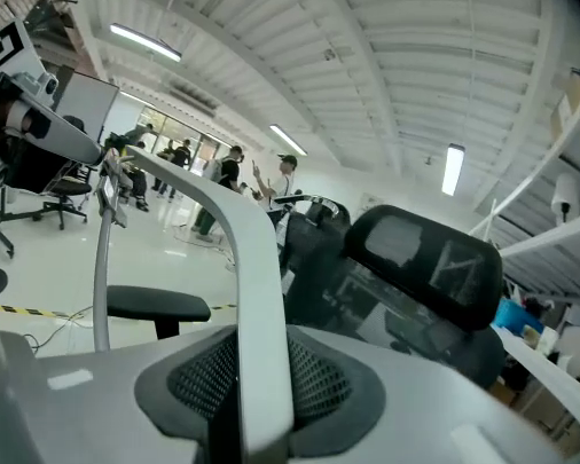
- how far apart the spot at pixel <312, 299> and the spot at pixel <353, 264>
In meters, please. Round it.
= 0.14
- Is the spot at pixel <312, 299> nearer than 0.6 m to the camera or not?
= yes
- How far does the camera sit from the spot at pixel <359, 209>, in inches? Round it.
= 139
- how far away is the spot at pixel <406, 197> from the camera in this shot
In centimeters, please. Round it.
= 307
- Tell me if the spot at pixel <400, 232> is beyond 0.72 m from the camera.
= no
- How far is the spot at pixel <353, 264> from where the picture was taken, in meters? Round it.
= 0.42
